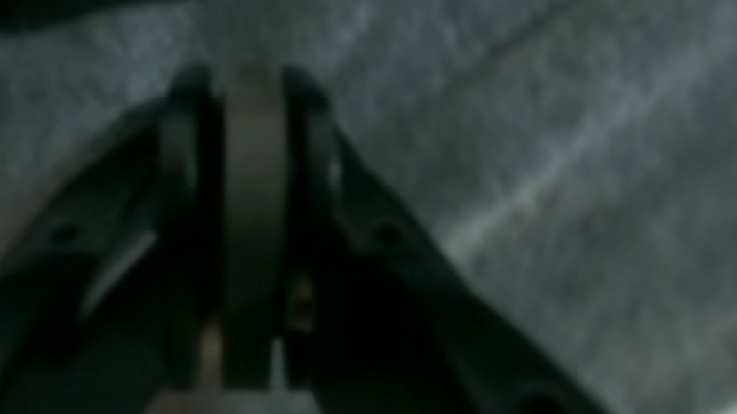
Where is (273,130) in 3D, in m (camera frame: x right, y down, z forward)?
(-0.012, -0.010, 0.093)

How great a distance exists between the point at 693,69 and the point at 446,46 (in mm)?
36

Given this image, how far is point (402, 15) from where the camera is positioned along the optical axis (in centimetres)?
11.0

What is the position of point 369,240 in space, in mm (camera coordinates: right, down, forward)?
(0, 4, 87)

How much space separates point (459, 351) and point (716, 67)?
7.1cm

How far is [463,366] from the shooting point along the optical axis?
0.231 ft

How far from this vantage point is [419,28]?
4.38 inches

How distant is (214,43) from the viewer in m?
0.105

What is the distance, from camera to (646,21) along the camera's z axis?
115 millimetres

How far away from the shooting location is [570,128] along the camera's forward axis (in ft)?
0.379

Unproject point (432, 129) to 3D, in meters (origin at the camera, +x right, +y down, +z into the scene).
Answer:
(0.009, -0.011, 0.112)

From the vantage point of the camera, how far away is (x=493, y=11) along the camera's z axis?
0.113 metres

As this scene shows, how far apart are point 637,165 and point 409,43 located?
39 mm

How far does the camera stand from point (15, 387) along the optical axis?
6.3 cm

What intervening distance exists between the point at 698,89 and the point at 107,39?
8.7 centimetres

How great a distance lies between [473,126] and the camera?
0.113m

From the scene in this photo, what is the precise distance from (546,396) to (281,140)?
4.3 cm

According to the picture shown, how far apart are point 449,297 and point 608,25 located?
0.057m
